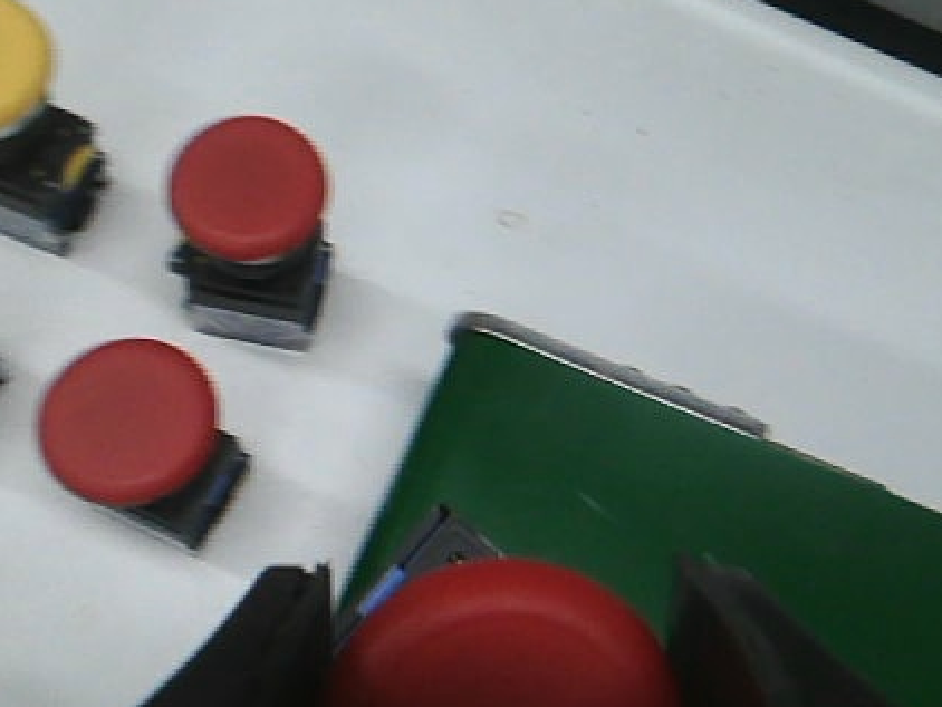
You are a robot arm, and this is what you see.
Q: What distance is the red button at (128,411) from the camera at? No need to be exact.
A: approx. 24cm
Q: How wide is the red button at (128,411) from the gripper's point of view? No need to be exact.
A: approx. 4cm
